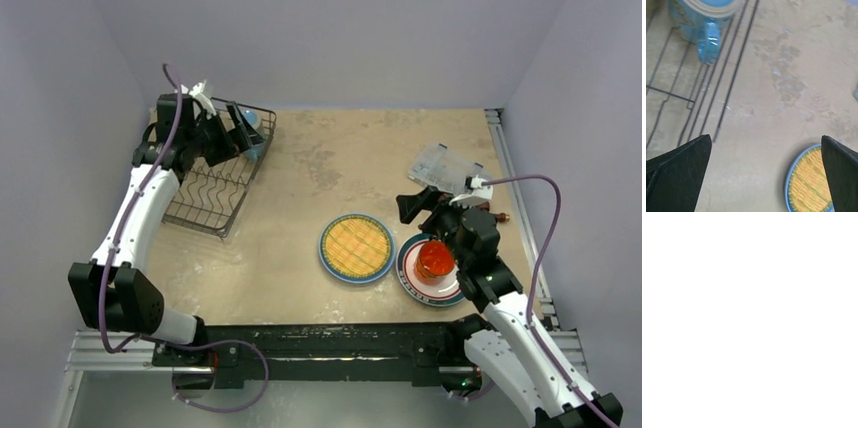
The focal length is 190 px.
- Need depth of the spot at pixel (680,116) from the camera. Answer in centimetres. Return JSON.
- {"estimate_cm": 35.3}
- By how much does the camera's distance to the spot at pixel (765,23) exceed its distance to the spot at pixel (687,105) in centimetres? Return JSON.
- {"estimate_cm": 6.2}
- What's the depth to the spot at pixel (743,61) in centimetres? Return JSON.
- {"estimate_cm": 40.0}
- In this picture, how far from the camera is the spot at pixel (777,203) in centimetres? Return JSON.
- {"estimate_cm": 44.4}
- Estimate the distance from the camera to the spot at pixel (832,135). Answer in centimetres. Return JSON.
- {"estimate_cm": 51.8}
